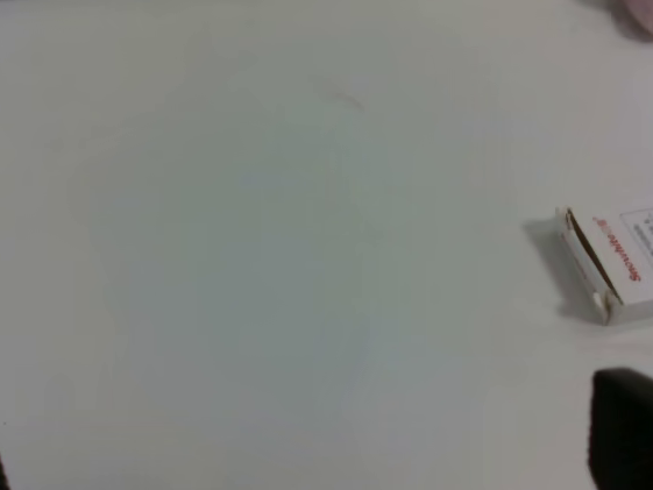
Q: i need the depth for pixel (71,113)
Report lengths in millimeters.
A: about 561 millimeters
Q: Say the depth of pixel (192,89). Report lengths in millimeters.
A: about 577 millimeters
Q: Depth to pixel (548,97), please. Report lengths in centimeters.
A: about 54.8 centimeters
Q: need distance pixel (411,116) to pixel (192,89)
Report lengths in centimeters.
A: about 18.0 centimeters
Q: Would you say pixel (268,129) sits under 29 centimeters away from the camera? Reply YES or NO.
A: NO
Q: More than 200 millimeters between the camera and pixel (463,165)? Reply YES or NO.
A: YES
